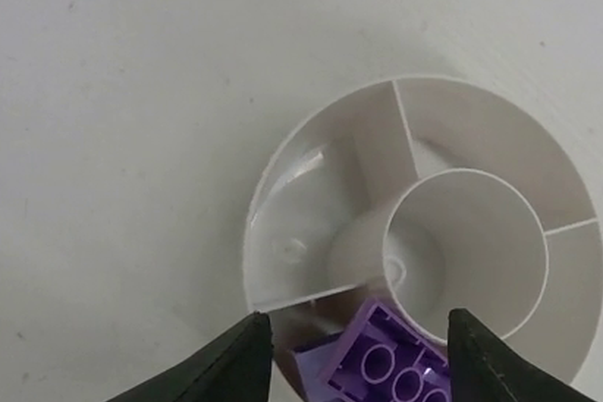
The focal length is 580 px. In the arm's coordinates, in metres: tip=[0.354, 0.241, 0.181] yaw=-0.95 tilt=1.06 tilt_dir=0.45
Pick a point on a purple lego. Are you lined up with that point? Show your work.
Purple lego: at (385, 370)
Spot straight below the gripper: (310, 331)
Gap right in the picture ≈ 0.025 m
Gap up in the picture ≈ -0.015 m
Picture right, in the arm's axes = (cos(yaw), sin(yaw)) = (cos(-0.95), sin(-0.95)) = (0.582, -0.813)
Picture up, in the arm's axes = (-sin(yaw), cos(yaw)) = (0.813, 0.582)
Move = gap right × picture right + gap up × picture up = 0.025 × (0.582, -0.813) + (-0.015) × (0.813, 0.582) = (0.002, -0.029) m
Goal = tip + move = (0.354, 0.241) + (0.002, -0.029) = (0.356, 0.212) m
Distance to move = √(0.002² + (-0.029)²) = 0.029 m
Lined up (within 0.02 m)? 0.029 ≥ 0.02, so no
